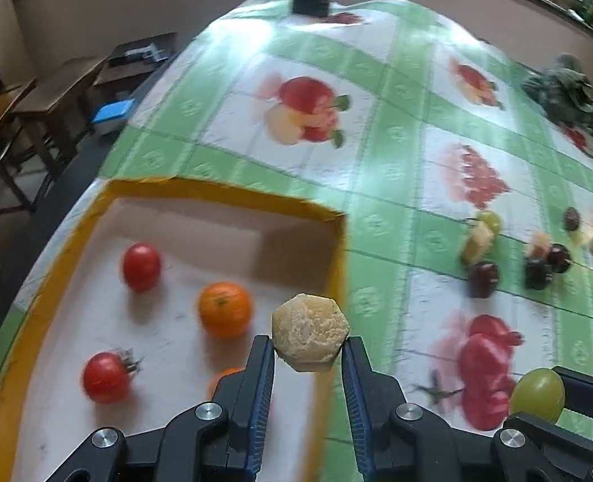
The camera is separated from the surface at (213, 314) by 8 in.
The camera is separated from the surface at (107, 159) by 11 in.
The camera is separated from the surface at (482, 477) by 2 in.
The camera is separated from the surface at (127, 8) by 43 in.
The camera is separated from the surface at (46, 368) by 7 in.
The camera is separated from the surface at (176, 389) by 8 in.
Looking through the camera, the surface at (148, 155) is about 11 in away.
